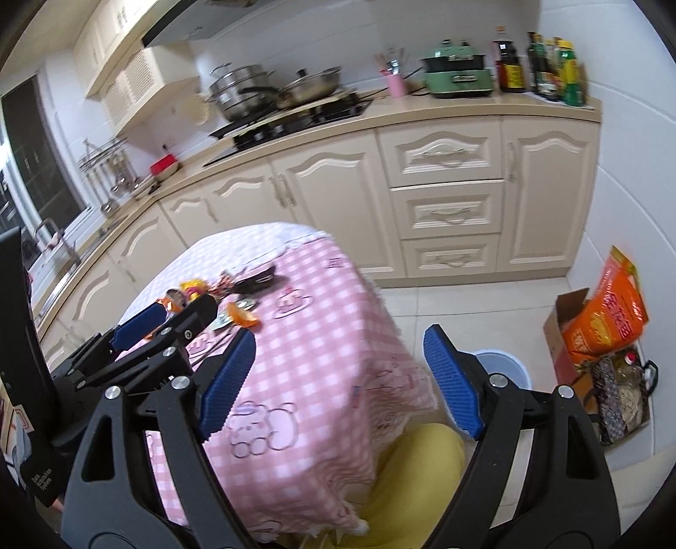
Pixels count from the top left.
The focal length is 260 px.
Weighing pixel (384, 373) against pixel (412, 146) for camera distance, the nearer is pixel (384, 373).
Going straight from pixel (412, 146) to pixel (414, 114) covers 10.9cm.
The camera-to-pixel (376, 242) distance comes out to 104.8cm.
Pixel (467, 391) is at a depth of 6.9cm.
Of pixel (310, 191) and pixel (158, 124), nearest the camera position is pixel (310, 191).
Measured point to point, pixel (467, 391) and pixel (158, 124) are 224.9cm apart.
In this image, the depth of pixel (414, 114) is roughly 66.6cm.
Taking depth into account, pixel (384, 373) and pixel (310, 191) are 78.6cm apart.
